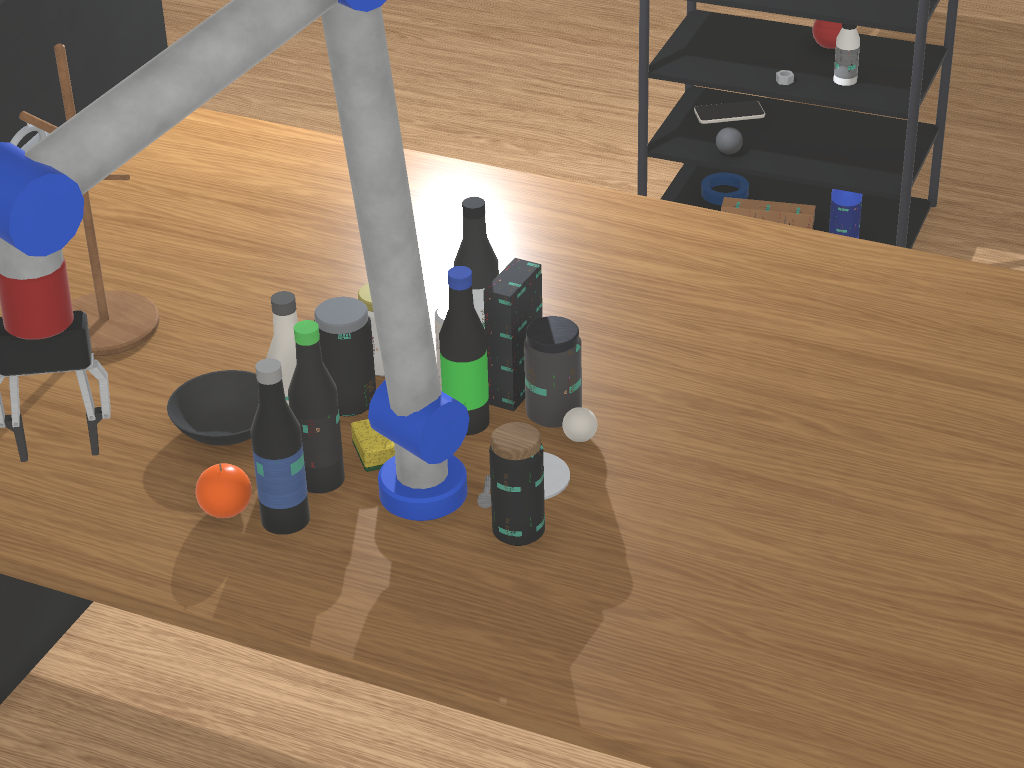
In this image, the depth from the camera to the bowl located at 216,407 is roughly 2.77 metres.
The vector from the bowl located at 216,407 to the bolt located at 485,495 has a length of 0.42 metres.
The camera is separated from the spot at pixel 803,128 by 4.52 metres.
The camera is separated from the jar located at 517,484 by 2.47 metres.
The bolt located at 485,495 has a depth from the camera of 2.58 metres.
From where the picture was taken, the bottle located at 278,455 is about 2.49 metres away.
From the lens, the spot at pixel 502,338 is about 2.70 metres away.
